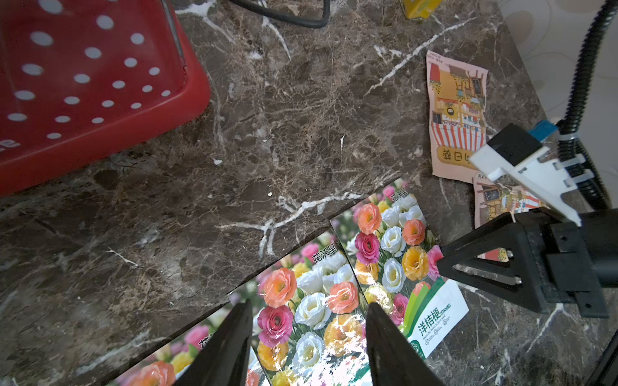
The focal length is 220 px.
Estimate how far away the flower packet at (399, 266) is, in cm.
23.9
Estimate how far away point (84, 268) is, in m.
0.166
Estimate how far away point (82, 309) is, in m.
0.162
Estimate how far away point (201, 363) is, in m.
0.063
